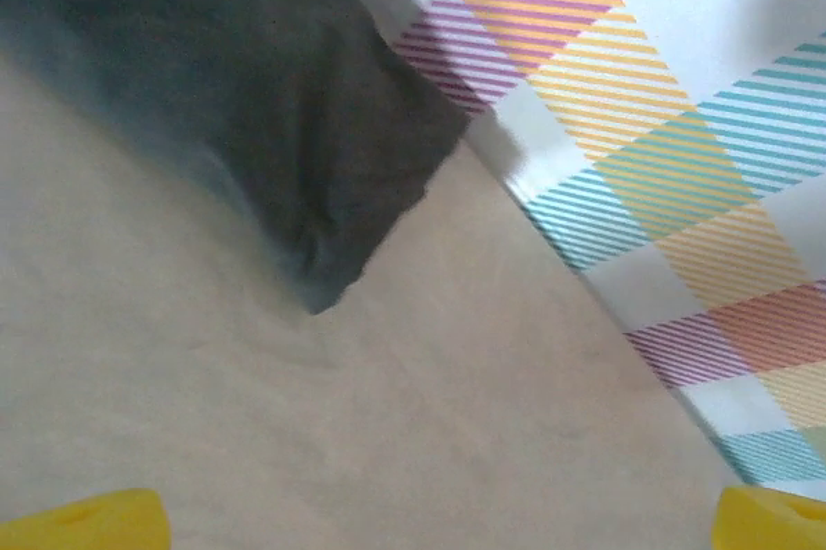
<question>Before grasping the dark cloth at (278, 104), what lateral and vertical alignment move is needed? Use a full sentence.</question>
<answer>Lining the jaws up with the dark cloth at (278, 104) requires a translation of 8.9 cm left and 4.4 cm up.</answer>
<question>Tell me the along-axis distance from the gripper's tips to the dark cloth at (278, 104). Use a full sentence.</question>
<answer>In the gripper's forward direction, the gap from the tips to the dark cloth at (278, 104) measures 26.0 cm.</answer>
